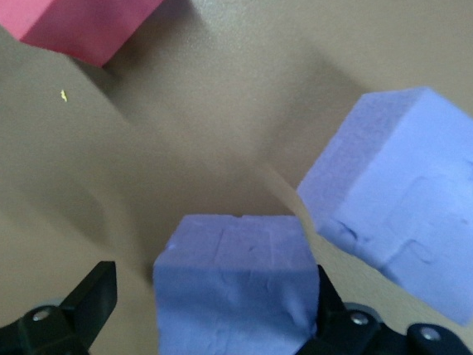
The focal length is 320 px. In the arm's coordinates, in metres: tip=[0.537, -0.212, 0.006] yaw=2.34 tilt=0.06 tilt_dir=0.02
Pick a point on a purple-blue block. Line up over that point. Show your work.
Purple-blue block: pixel (237, 279)
Spot straight below the gripper: (211, 280)
Offset right in the image ≈ 0.016 m
Offset up in the image ≈ 0.025 m
Image right, in the arm's axes = (cos(yaw), sin(yaw)) = (cos(2.34), sin(2.34)) = (-0.696, 0.718)
Image up, in the arm's axes = (-sin(yaw), cos(yaw)) = (-0.718, -0.696)
Move = offset right × image right + offset up × image up = 0.016 × (-0.696, 0.718) + 0.025 × (-0.718, -0.696) = (-0.029, -0.006) m
Goal = tip + move = (0.537, -0.212) + (-0.029, -0.006) = (0.508, -0.218) m
Distance to move = √((-0.029)² + (-0.006)²) = 0.030 m
Lined up before the move (within 0.02 m)? 0.030 ≥ 0.02, so no
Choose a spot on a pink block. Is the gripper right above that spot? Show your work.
Pink block: pixel (78, 7)
Spot straight below the gripper: (211, 280)
Offset right in the image ≈ -0.039 m
Offset up in the image ≈ 0.123 m
Image right, in the arm's axes = (cos(yaw), sin(yaw)) = (cos(2.34), sin(2.34)) = (-0.696, 0.718)
Image up, in the arm's axes = (-sin(yaw), cos(yaw)) = (-0.718, -0.696)
Move = offset right × image right + offset up × image up = -0.039 × (-0.696, 0.718) + 0.123 × (-0.718, -0.696) = (-0.061, -0.114) m
Goal = tip + move = (0.537, -0.212) + (-0.061, -0.114) = (0.476, -0.326) m
Distance to move = √((-0.061)² + (-0.114)²) = 0.129 m
Lined up (within 0.02 m)? 0.129 ≥ 0.02, so no
